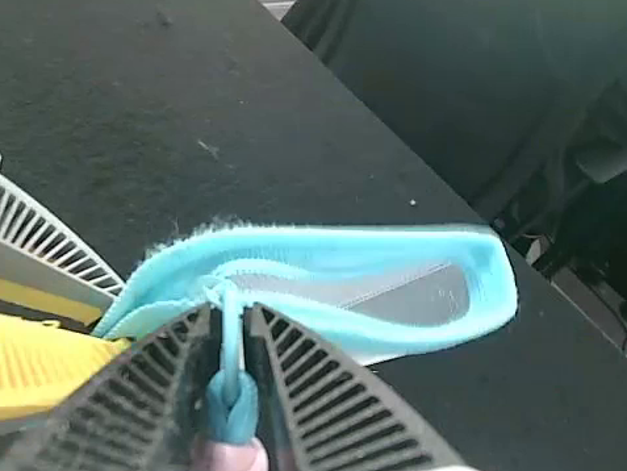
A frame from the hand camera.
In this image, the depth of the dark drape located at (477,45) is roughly 75.4 centimetres.
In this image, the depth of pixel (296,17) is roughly 103.3 centimetres.
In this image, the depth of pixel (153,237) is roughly 40.5 centimetres.
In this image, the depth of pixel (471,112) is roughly 80.8 centimetres.
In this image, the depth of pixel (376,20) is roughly 84.6 centimetres.
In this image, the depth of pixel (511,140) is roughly 79.6 centimetres.
